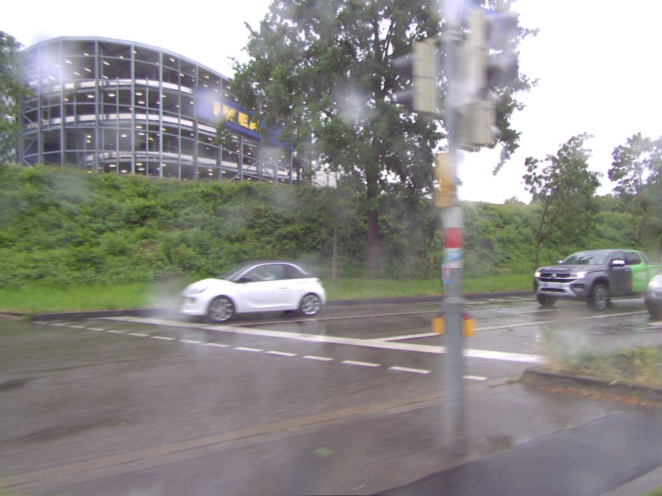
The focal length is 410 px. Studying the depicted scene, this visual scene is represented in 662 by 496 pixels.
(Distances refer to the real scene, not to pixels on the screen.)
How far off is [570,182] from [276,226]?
17.2 meters

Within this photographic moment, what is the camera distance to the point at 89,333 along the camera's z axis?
643 inches

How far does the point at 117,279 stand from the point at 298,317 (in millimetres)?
8987

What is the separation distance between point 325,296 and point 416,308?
7999 mm

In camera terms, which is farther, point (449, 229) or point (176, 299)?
point (176, 299)

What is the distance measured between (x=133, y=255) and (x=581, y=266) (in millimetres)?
17298

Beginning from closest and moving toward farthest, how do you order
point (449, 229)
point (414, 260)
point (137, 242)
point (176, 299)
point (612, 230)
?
point (449, 229) < point (176, 299) < point (137, 242) < point (414, 260) < point (612, 230)

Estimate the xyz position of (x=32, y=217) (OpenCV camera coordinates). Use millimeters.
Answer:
(-14164, -1383, 19871)

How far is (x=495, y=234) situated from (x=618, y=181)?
24061 mm

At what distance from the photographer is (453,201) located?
2.99m

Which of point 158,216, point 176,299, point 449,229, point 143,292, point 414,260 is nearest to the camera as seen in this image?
point 449,229

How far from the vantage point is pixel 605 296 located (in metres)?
11.8

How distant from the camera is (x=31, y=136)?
60.1m

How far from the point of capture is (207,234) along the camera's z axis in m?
23.1

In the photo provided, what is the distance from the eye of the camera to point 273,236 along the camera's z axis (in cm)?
2460

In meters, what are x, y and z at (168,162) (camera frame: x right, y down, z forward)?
(-23.64, -12.03, 60.42)

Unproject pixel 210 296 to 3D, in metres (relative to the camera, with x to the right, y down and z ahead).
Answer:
(-2.80, 1.09, 9.60)

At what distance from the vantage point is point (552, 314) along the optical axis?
12245mm

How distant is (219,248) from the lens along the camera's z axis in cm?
1981

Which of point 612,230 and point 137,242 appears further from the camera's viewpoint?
point 612,230

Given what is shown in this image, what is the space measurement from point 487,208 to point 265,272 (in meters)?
31.0

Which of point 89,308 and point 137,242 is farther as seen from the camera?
point 137,242

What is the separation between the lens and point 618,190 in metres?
43.8
